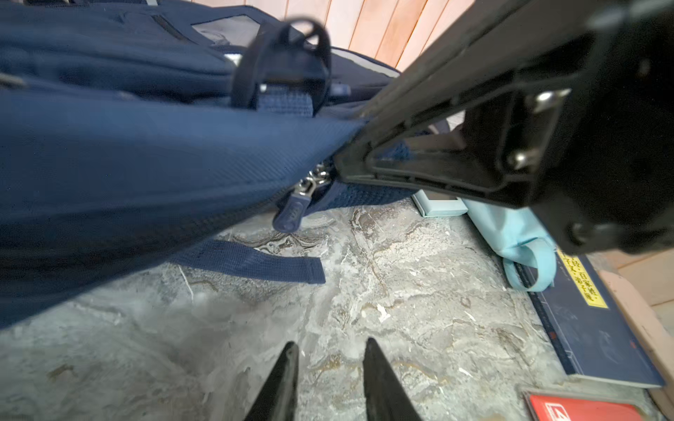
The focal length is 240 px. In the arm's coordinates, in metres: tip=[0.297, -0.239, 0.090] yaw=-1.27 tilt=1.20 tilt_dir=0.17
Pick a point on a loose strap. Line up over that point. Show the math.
Loose strap: pixel (255, 262)
Spot straight below the gripper: (286, 383)
Gap right in the picture ~ -0.034 m
Gap up in the picture ~ 0.071 m
Picture right, in the arm's axes = (cos(yaw), sin(yaw)) = (cos(-1.27), sin(-1.27)) = (0.296, -0.955)
Picture up, in the arm's axes = (-sin(yaw), cos(yaw)) = (0.955, 0.296)
Move = gap right * picture right + gap up * picture up = -0.034 * (0.296, -0.955) + 0.071 * (0.955, 0.296) = (0.058, 0.053) m
Target = tip + move = (0.297, -0.239) + (0.058, 0.053) = (0.355, -0.186) m
Distance to move = sqrt(0.058**2 + 0.053**2) = 0.079 m
Already lined up (within 0.02 m)? 0.079 >= 0.02, so no
